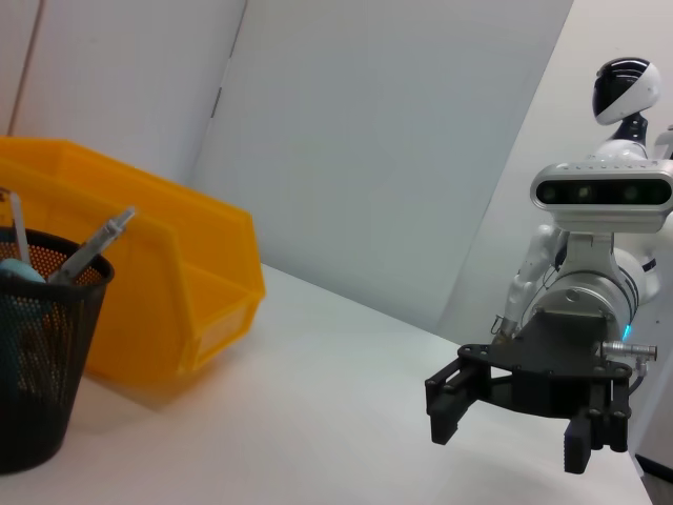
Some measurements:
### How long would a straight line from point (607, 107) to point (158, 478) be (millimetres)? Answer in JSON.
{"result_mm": 1932}

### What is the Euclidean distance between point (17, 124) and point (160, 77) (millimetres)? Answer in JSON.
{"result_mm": 223}

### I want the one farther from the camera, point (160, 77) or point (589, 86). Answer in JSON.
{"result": "point (589, 86)"}

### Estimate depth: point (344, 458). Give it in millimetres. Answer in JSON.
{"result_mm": 448}

